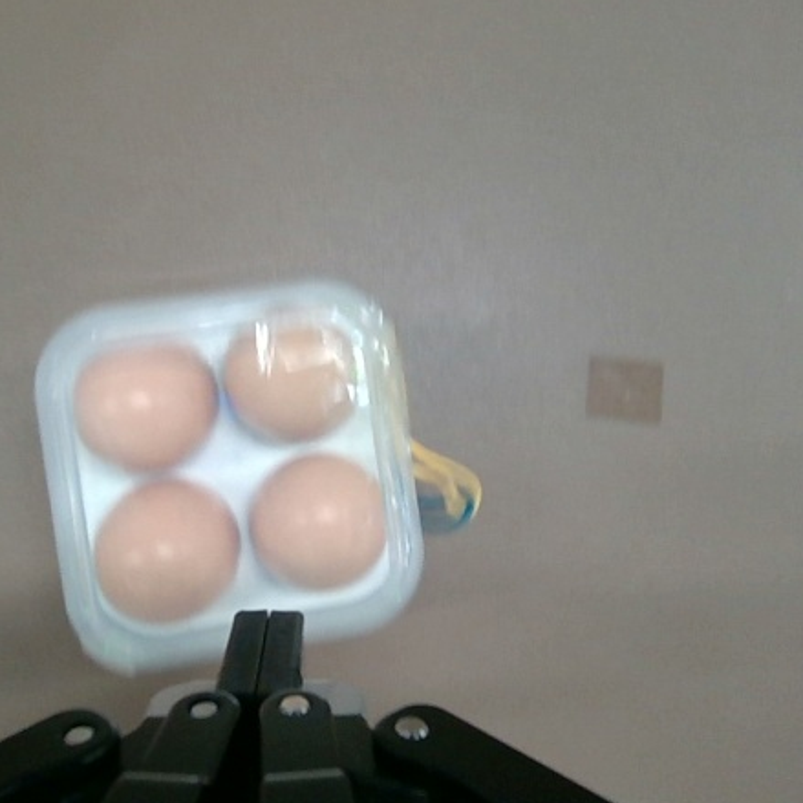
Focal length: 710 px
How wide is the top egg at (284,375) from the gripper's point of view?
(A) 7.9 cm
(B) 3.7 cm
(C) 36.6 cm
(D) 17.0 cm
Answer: B
